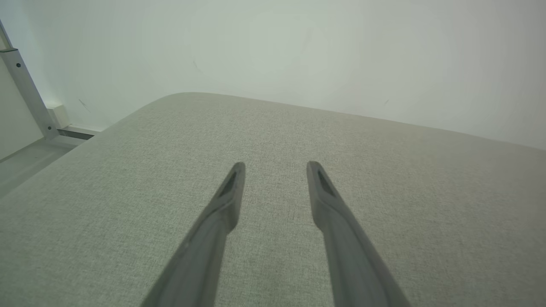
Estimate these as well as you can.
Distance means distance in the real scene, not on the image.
> Calculate the distance from pixel 176,156 to pixel 290,256. Reply in plain English.
The distance separating pixel 176,156 and pixel 290,256 is roughly 19.0 centimetres.
> Calculate the distance from pixel 311,144 to pixel 452,234. Reply in plain English.
The distance separating pixel 311,144 and pixel 452,234 is roughly 19.8 centimetres.
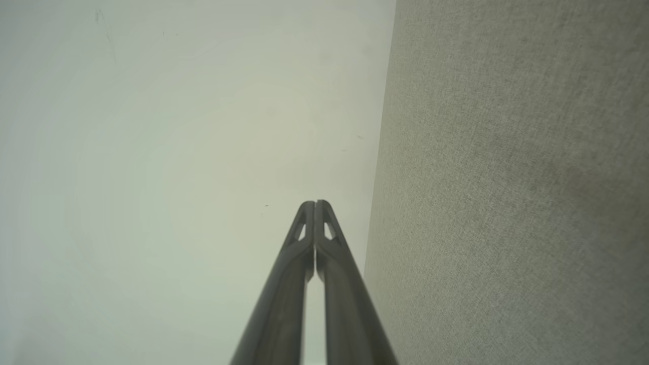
> Calculate the distance from pixel 149,33 to pixel 155,43. Reply in plain English.
The distance separating pixel 149,33 and pixel 155,43 is roughly 1.6 centimetres.
> Calculate the distance from pixel 129,100 to pixel 132,13. Reply in plain English.
The distance separating pixel 129,100 and pixel 132,13 is roughly 11.6 centimetres.
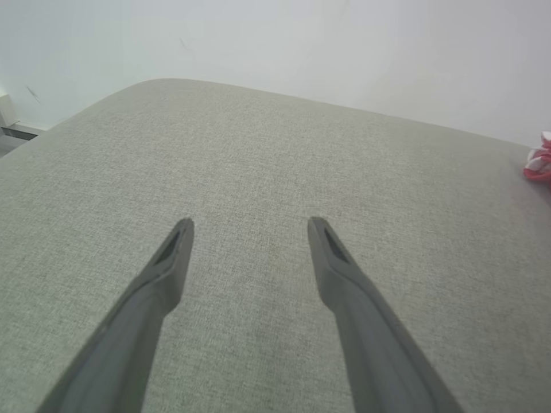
> Calculate the distance from pixel 140,71 to pixel 255,84. Reply in plain English.
The distance separating pixel 140,71 and pixel 255,84 is roughly 26.6 centimetres.
> Calculate the distance from pixel 387,329 to pixel 522,261. Reply in plain English.
The distance separating pixel 387,329 and pixel 522,261 is roughly 21.5 centimetres.
